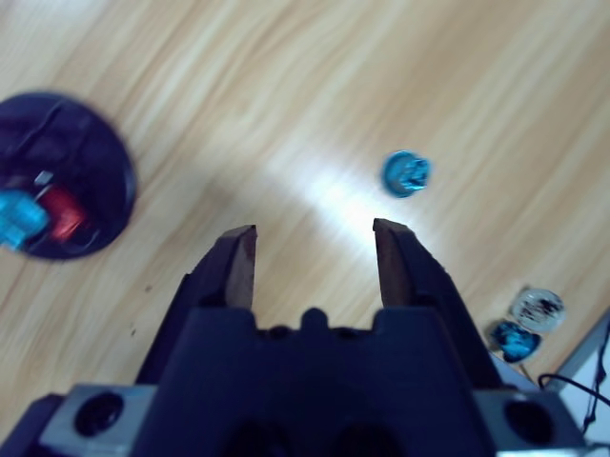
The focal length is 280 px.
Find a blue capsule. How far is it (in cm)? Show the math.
Pixel: (407, 174)
Endpoints: (381, 174), (430, 174)
Apparent span = 430 - 381 = 49 px
Actual span ≈ 3.5 cm
Distance from the camera = focal length * actual span / apparent span = 280 * 3.5 / 49 = 20.0 cm
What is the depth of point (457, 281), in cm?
24.3
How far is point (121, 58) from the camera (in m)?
0.18
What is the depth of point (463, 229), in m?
0.23
